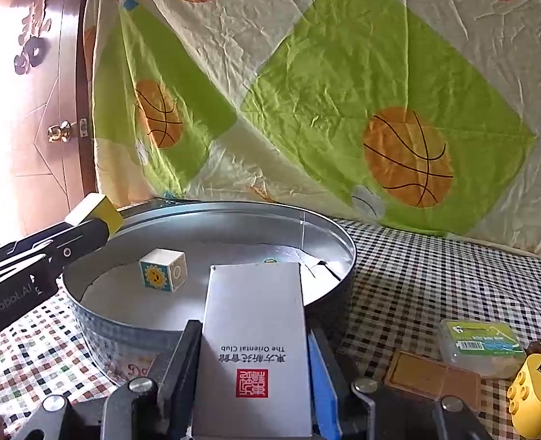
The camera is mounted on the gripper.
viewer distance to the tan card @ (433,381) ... 15.6 cm
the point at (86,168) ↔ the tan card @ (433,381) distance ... 88.7 cm
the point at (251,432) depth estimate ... 7.8 cm
